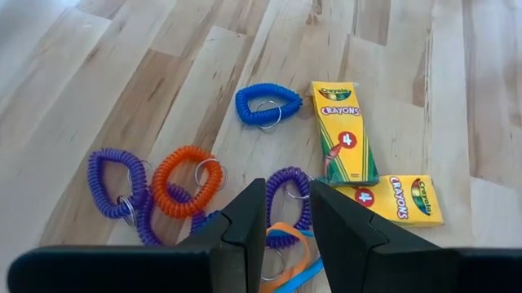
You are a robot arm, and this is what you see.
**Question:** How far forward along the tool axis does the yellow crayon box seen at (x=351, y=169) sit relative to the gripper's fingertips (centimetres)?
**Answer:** About 8.2 centimetres.

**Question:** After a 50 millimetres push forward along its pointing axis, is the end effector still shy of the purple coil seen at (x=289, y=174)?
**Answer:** Yes.

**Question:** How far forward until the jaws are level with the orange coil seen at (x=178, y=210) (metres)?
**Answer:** About 0.051 metres.

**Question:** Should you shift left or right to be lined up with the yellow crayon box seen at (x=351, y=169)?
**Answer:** Right.

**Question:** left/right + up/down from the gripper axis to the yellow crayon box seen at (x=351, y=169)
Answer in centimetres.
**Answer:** 5.5 centimetres right, 2.6 centimetres down.

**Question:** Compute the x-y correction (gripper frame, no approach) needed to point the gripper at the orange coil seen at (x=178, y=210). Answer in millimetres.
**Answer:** 65 millimetres left, 41 millimetres down.

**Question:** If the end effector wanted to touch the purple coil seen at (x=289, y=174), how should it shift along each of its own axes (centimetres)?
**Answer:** 1.0 centimetres right, 3.3 centimetres down, 8.7 centimetres forward.

